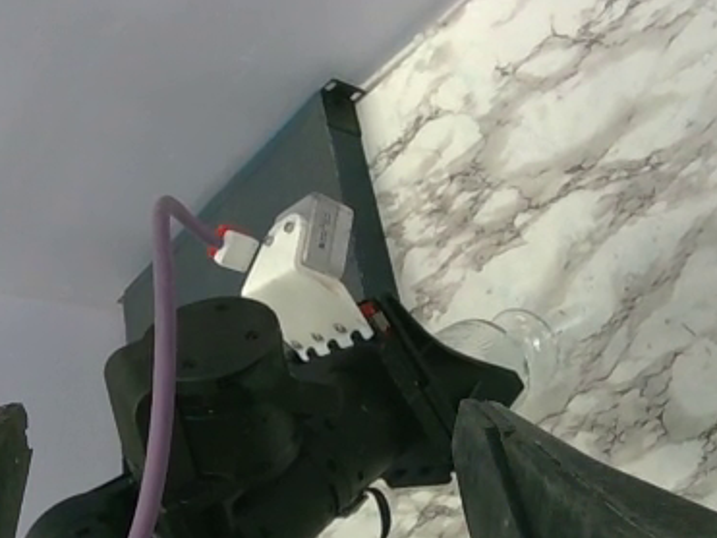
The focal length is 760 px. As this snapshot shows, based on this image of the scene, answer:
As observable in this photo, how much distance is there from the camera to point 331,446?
0.342m

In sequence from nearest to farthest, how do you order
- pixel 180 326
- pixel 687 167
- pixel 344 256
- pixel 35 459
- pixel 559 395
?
pixel 180 326 → pixel 344 256 → pixel 687 167 → pixel 559 395 → pixel 35 459

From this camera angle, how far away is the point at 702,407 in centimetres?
46.6

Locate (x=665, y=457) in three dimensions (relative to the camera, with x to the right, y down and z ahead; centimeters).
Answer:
(18.6, 11.5, 47.5)

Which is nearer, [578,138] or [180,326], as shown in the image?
[180,326]

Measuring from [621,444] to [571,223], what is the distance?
0.515 feet

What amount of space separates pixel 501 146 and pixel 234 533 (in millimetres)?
410

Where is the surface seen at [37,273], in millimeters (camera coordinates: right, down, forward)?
(-427, 5, 970)

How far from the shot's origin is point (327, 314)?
1.207 feet

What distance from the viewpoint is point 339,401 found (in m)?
0.357

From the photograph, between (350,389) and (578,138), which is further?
(578,138)

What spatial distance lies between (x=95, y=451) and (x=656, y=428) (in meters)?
0.751

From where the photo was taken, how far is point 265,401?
28.6 cm

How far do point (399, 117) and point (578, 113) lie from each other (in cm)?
19.1

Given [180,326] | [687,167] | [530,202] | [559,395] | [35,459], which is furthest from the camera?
[35,459]

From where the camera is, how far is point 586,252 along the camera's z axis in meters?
0.544

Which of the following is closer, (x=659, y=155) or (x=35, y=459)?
(x=659, y=155)

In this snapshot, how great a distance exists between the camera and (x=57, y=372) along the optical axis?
1.002 m

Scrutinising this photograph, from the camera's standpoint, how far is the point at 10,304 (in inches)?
39.41

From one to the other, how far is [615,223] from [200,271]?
1.593 feet

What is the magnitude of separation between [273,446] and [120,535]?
74 millimetres

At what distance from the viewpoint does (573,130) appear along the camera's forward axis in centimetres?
57.2

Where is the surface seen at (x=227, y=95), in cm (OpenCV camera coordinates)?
(-12.9, -16.8, 74.2)
